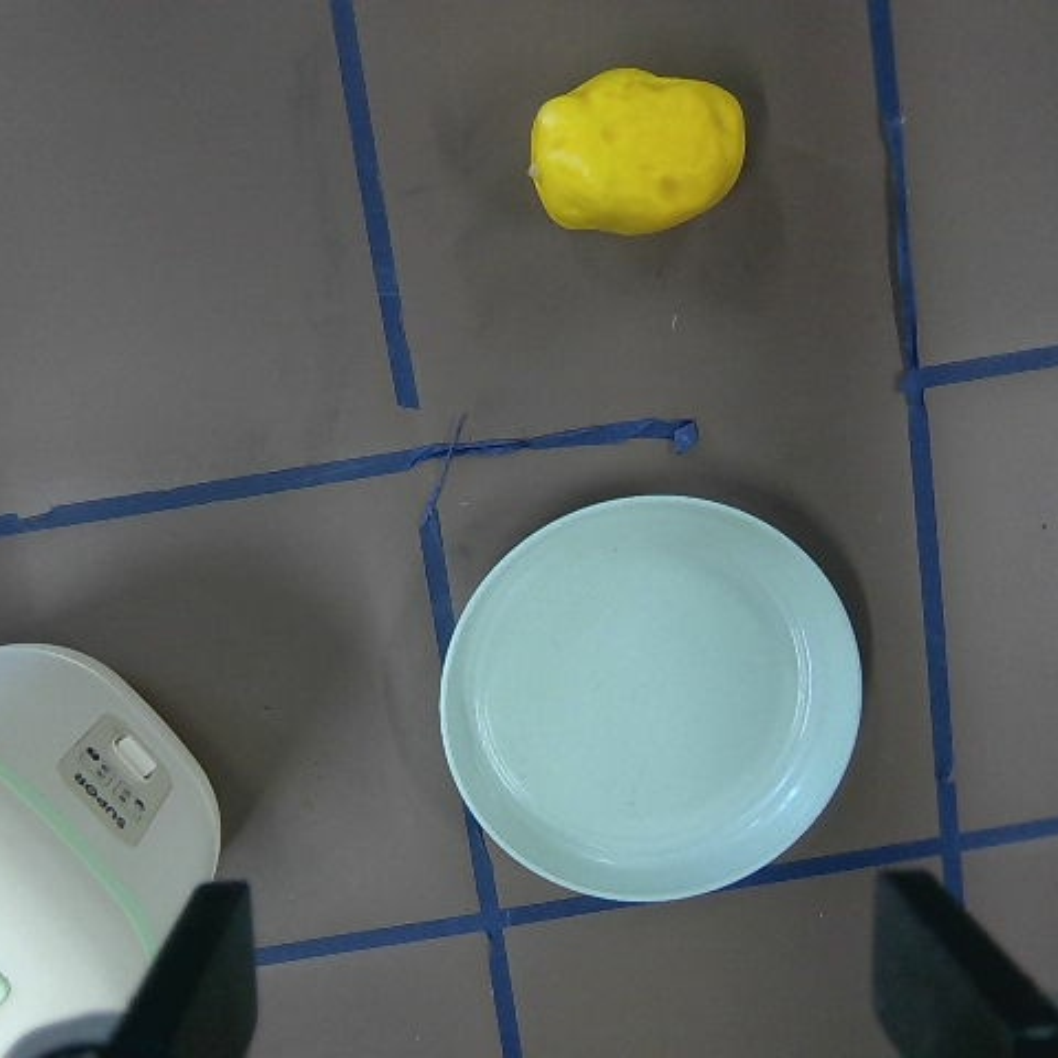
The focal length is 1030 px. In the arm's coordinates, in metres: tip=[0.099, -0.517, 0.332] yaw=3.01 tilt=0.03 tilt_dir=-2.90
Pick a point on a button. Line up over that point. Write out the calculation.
Button: at (135, 759)
Spot straight below the gripper: (488, 586)
Gap right in the picture ≈ -0.149 m
Gap up in the picture ≈ -0.060 m
Picture right, in the arm's axes = (cos(yaw), sin(yaw)) = (cos(3.01), sin(3.01)) = (-0.991, 0.131)
Picture up, in the arm's axes = (-sin(yaw), cos(yaw)) = (-0.131, -0.991)
Move = gap right × picture right + gap up × picture up = -0.149 × (-0.991, 0.131) + (-0.060) × (-0.131, -0.991) = (0.156, 0.040) m
Target = tip + move = (0.099, -0.517) + (0.156, 0.040) = (0.255, -0.477) m
Distance to move = √(0.156² + 0.040²) = 0.161 m
Already lined up (within 0.02 m)? 0.161 ≥ 0.02, so no
